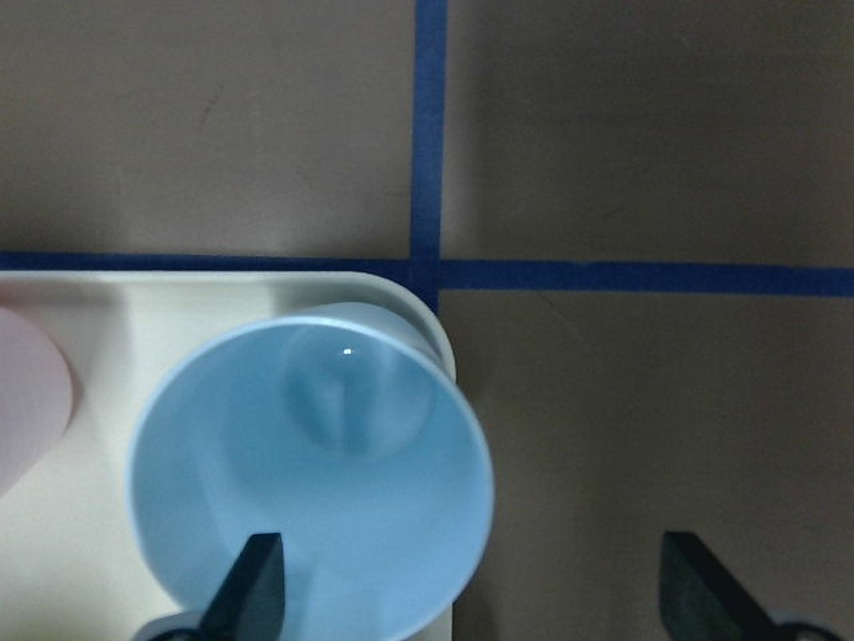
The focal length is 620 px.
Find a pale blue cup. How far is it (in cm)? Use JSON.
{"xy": [315, 426], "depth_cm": 21.2}
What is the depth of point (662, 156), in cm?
20.0
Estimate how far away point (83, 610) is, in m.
0.23
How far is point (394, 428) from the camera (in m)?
0.21
